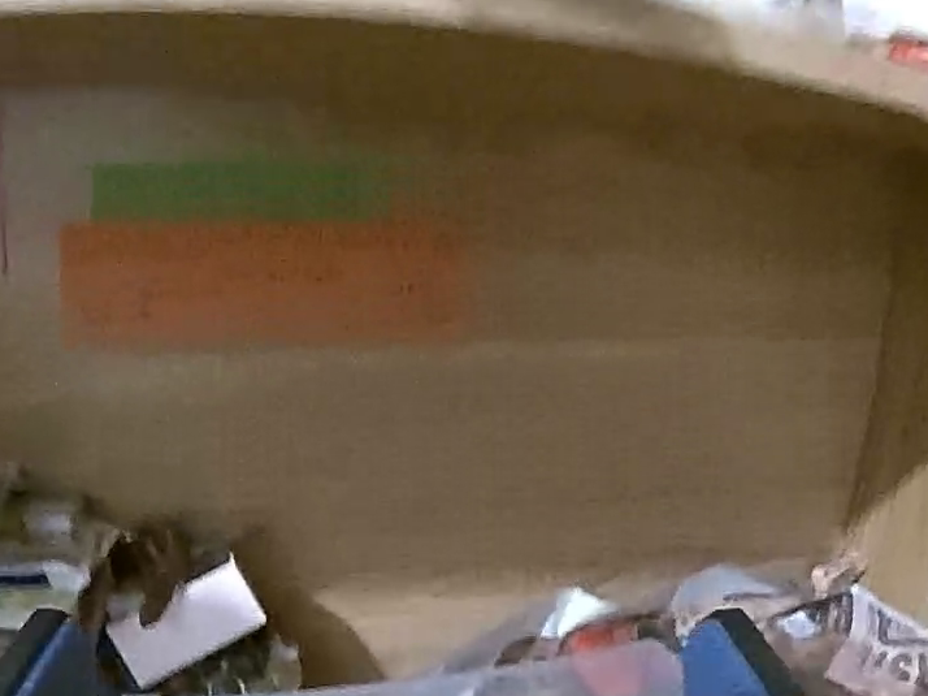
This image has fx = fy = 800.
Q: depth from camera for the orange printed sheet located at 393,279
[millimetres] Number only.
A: 407
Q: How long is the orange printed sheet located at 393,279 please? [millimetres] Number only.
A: 208
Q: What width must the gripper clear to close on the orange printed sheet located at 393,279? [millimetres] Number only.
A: 62
